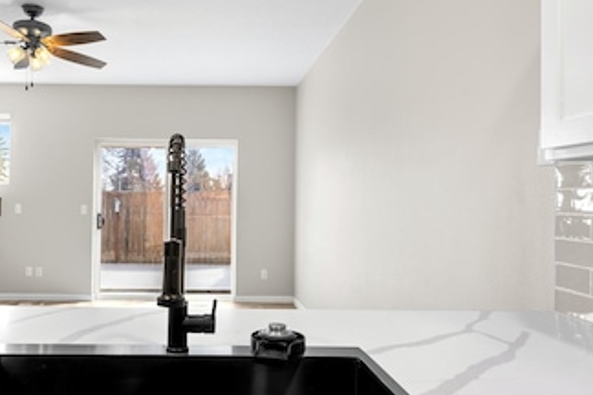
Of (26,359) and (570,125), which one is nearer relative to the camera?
(26,359)

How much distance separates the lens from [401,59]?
10.3 ft

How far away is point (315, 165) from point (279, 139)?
4.59 feet

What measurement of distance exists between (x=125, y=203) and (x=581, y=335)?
19.4ft

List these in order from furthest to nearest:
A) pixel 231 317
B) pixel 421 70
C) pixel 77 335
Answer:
pixel 421 70, pixel 231 317, pixel 77 335

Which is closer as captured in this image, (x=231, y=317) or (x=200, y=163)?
(x=231, y=317)

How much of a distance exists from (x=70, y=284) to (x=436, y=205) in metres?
5.06

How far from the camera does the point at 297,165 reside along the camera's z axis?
663cm

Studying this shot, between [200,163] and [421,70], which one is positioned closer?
[421,70]

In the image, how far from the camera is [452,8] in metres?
2.50

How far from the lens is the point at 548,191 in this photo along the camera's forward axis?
1742 mm

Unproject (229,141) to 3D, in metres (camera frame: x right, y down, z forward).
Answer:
(-0.85, -0.68, 6.70)

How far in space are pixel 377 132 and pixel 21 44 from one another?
9.22 ft

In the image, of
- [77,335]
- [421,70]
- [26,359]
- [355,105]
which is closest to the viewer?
[26,359]

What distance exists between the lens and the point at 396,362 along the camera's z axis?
3.45 feet

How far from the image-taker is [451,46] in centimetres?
249

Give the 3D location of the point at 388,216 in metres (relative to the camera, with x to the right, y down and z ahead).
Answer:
(0.50, 0.11, 3.27)

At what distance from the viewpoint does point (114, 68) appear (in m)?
5.65

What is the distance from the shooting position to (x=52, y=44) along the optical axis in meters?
3.90

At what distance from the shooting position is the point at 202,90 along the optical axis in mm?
6637

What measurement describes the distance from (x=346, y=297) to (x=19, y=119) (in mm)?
4589

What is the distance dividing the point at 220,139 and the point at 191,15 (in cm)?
260

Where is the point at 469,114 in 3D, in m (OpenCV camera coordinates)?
(0.66, -0.33, 2.32)
